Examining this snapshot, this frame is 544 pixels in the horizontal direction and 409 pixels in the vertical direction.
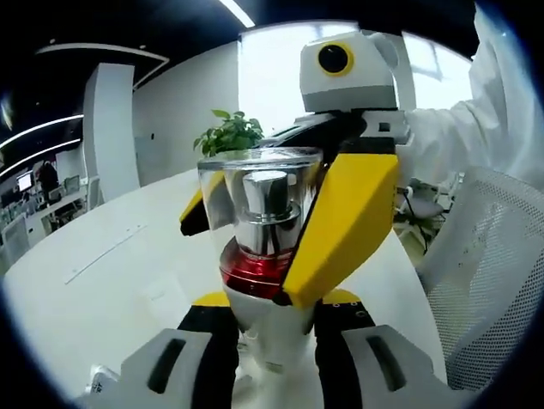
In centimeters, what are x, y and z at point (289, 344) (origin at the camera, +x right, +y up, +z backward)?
(0.9, -7.1, -7.2)

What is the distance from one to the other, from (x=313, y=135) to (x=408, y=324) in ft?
0.686

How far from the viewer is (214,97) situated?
7.370ft

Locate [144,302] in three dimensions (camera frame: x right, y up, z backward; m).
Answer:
(-0.170, -0.129, -0.171)

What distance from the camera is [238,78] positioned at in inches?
82.22

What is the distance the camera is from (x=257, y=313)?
63 millimetres

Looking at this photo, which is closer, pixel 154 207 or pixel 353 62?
pixel 353 62

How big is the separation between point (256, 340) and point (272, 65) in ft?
8.897

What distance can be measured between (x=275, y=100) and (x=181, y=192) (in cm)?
201.4

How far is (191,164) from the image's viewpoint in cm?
265.7

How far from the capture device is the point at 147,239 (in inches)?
12.91

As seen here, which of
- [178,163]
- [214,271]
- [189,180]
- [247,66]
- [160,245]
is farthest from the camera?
[178,163]

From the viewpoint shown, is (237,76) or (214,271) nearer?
(214,271)

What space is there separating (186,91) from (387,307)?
3270 millimetres

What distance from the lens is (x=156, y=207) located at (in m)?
0.524

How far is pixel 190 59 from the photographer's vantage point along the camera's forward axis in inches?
82.62

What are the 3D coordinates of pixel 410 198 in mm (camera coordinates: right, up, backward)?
(1123, 46, -1160)

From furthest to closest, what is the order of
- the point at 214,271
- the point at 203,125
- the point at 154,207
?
the point at 203,125 > the point at 154,207 > the point at 214,271

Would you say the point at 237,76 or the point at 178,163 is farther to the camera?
the point at 178,163

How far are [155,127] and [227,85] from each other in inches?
62.40

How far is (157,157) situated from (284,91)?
2.451 m

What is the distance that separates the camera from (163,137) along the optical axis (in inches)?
103.20

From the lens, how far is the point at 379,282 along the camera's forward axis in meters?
0.188
